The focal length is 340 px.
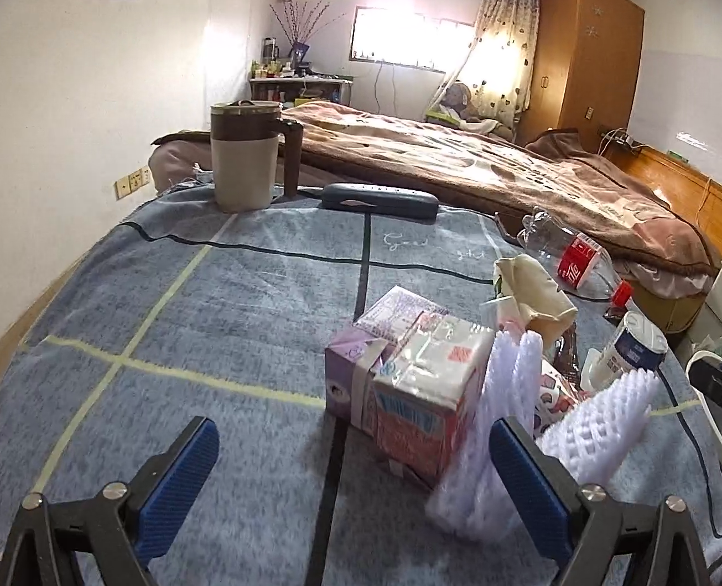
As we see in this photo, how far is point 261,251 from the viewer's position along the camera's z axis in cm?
31.5

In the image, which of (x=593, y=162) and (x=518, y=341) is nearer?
(x=518, y=341)

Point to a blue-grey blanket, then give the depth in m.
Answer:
(191, 328), 0.221 m

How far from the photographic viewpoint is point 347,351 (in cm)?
15.7

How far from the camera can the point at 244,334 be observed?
0.224 metres

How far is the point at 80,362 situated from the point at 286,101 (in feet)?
8.739

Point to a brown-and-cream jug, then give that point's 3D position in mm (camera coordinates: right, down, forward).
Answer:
(244, 158), at (-130, -155, 349)

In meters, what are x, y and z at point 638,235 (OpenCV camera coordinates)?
(0.841, -0.198, 0.774)

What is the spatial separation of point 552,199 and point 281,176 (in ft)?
2.949

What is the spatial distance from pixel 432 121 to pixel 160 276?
2.574 metres

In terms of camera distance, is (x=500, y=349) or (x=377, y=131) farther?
(x=377, y=131)

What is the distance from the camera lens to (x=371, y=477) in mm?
154

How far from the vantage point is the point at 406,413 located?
124mm

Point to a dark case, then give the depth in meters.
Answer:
(379, 199), 0.412 meters

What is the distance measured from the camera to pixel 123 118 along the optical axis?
1045mm

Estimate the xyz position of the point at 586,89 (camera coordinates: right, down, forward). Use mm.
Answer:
(1462, -1370, 1562)

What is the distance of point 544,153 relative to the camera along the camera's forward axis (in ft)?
5.942

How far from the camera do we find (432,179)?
728 mm

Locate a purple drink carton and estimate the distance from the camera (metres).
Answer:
[344, 380], 0.161 metres

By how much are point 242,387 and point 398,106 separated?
2.875 meters

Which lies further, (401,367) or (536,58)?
(536,58)
